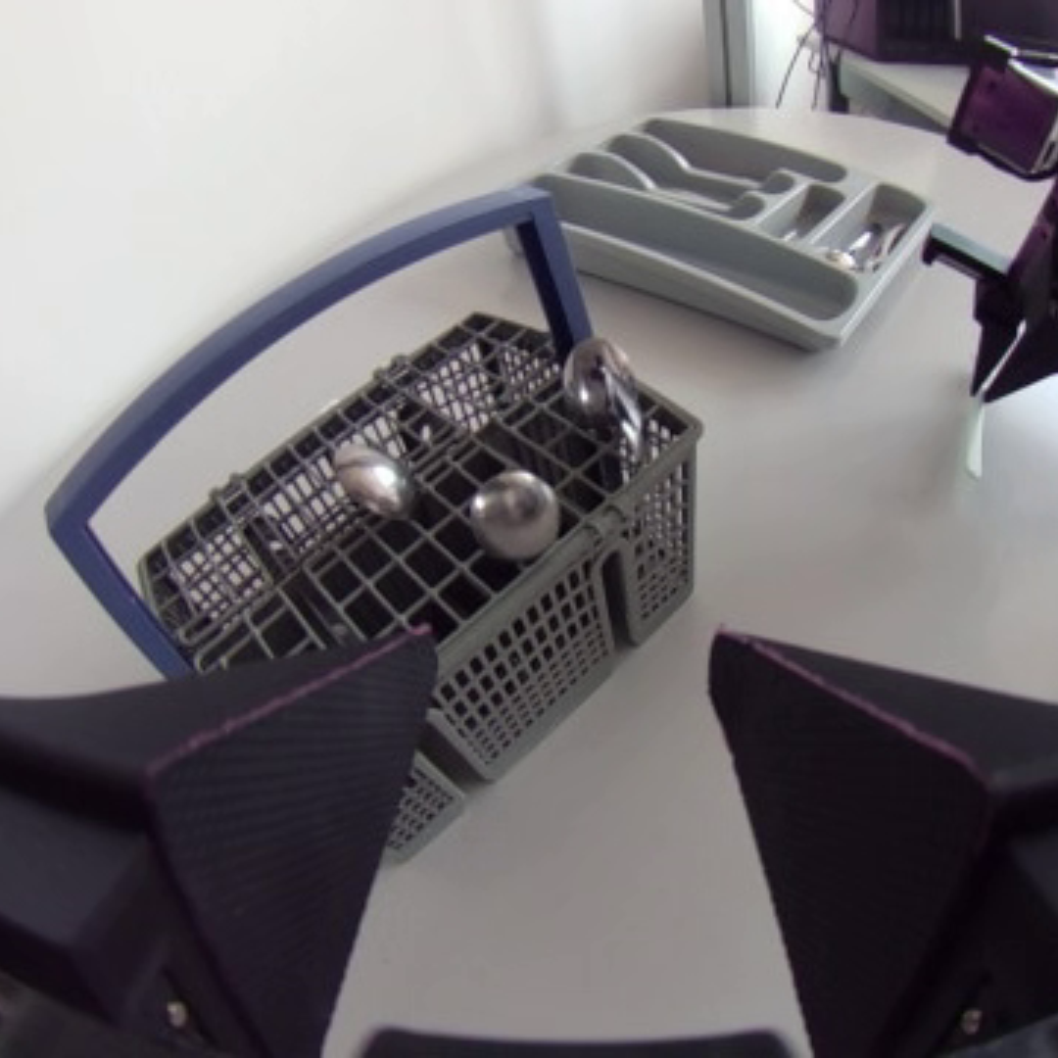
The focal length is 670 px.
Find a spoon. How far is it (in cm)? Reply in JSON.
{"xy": [515, 501], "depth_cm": 20.4}
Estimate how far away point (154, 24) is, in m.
0.442
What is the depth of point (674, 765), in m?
0.285
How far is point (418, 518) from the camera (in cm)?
24.8
